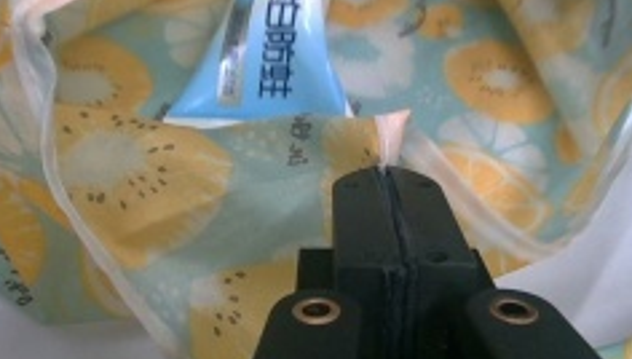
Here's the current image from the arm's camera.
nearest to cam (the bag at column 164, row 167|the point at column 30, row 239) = bag at column 164, row 167
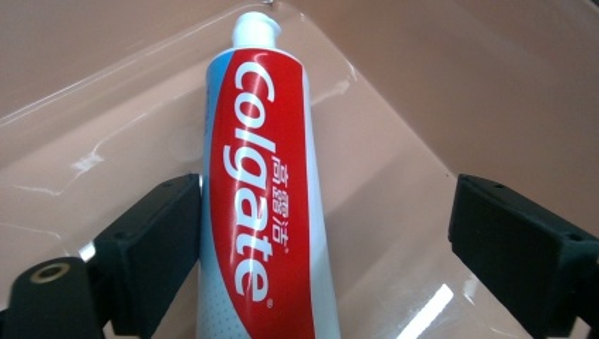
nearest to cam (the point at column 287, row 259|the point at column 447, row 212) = point at column 287, row 259
